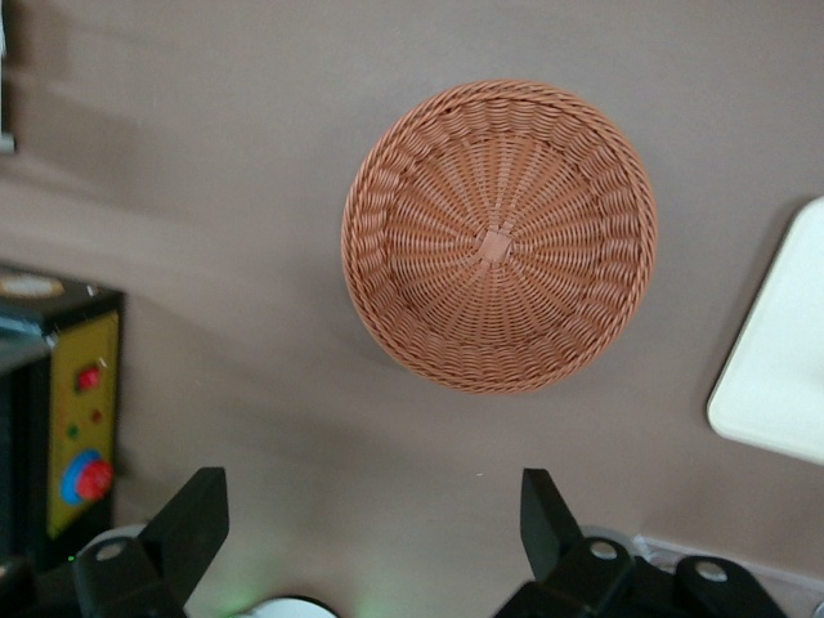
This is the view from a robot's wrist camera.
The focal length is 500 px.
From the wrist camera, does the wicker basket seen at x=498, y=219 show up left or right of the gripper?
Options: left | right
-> right
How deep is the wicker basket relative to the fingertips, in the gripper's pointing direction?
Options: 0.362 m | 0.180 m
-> 0.362 m
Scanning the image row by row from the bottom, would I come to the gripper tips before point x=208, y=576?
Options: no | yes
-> no
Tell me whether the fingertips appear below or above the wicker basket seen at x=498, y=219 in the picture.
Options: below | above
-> below
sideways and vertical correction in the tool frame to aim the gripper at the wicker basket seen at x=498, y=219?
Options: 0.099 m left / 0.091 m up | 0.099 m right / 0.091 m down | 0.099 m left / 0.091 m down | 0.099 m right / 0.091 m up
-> 0.099 m right / 0.091 m up
